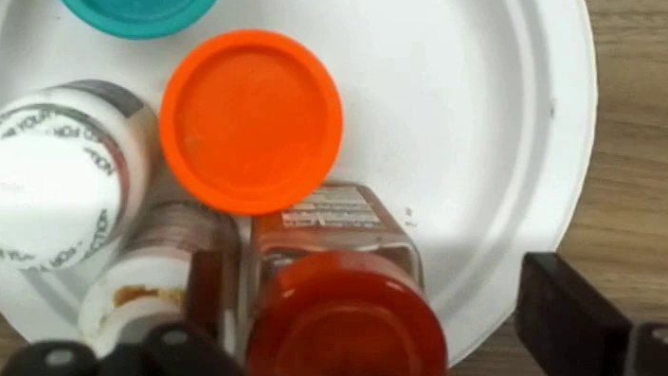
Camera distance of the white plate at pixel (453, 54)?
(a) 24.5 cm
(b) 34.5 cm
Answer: a
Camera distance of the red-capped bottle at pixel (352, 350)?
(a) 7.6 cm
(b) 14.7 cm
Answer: b
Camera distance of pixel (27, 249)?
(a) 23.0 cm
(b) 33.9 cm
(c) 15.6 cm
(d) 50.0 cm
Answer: c
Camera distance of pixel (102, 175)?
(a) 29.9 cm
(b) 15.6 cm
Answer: b
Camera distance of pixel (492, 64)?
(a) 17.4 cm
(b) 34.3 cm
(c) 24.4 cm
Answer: c
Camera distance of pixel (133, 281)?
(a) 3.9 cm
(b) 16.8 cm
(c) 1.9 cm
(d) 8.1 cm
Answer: b
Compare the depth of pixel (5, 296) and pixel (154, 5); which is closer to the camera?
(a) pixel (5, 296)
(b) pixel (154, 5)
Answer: b
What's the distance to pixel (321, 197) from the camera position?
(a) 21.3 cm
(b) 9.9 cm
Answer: a
